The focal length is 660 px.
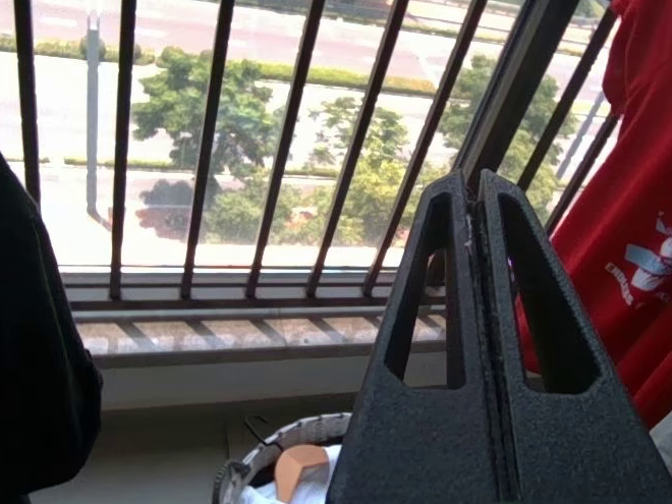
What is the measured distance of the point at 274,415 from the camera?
63.52 inches

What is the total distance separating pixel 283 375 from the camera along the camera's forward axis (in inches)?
59.69

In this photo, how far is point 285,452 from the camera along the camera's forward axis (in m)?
1.18

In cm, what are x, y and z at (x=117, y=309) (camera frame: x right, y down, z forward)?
(-42.8, 11.0, 137.6)

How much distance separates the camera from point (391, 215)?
1.46 m

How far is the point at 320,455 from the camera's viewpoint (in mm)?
1147

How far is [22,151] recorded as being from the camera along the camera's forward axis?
1.15 metres

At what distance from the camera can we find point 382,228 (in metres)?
1.50

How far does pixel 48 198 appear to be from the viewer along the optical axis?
1226 mm

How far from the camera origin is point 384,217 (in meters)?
1.47
